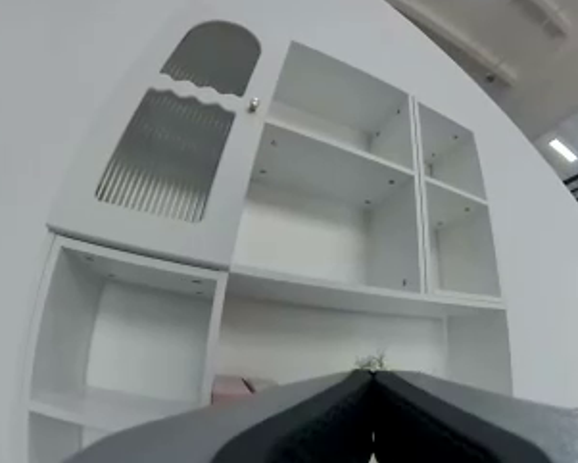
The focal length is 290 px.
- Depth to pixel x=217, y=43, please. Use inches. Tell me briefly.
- The camera sees pixel x=217, y=43 at a depth of 25.0 inches.
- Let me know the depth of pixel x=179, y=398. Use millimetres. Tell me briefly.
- Relative to the camera, pixel x=179, y=398 sits at a depth of 602 millimetres.
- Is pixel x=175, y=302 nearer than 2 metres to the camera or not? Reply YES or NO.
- YES.
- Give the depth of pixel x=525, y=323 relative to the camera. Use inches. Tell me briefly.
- Along the camera's viewing axis, pixel x=525, y=323 is 36.8 inches out.
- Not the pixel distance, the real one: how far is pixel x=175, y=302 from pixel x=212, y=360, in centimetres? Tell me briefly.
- The segment joining pixel x=175, y=302 and pixel x=212, y=360 has a length of 28.4 centimetres.
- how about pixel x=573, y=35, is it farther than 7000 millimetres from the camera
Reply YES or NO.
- NO.
